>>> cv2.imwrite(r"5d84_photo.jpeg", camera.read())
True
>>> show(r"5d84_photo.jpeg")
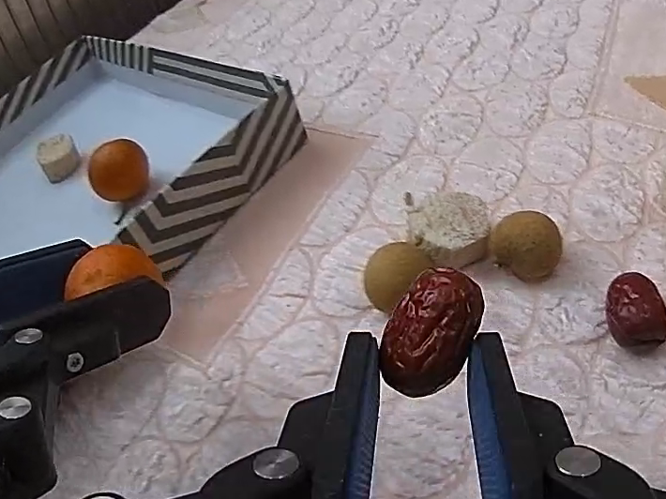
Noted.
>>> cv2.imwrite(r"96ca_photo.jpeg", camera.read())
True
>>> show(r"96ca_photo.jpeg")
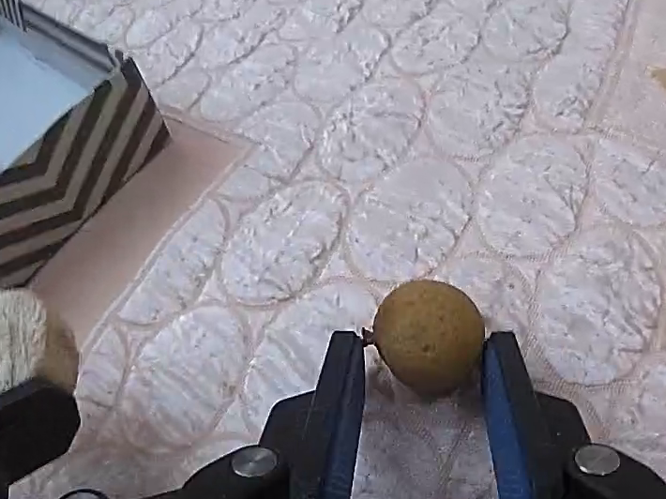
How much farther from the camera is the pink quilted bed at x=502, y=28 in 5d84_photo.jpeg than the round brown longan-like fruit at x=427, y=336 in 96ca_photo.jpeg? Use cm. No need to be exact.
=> 22 centimetres.
